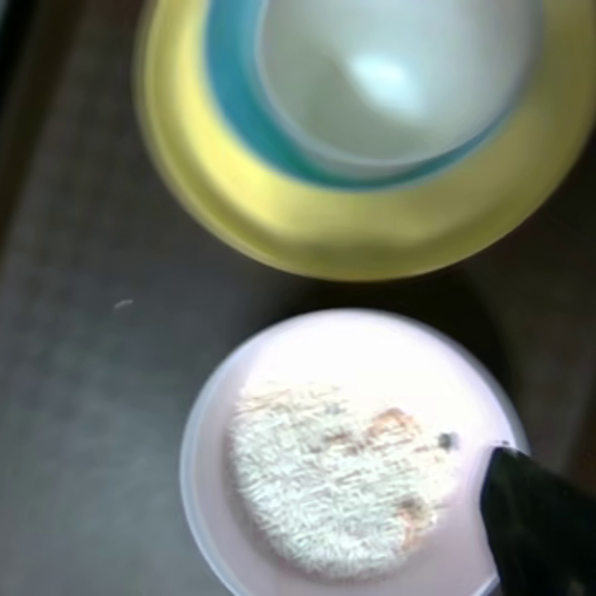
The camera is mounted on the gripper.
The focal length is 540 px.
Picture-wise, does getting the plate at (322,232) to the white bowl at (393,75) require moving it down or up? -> up
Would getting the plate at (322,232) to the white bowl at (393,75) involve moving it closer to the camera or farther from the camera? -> closer
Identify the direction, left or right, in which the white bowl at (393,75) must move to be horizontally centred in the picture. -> left
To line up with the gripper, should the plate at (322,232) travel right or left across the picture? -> left
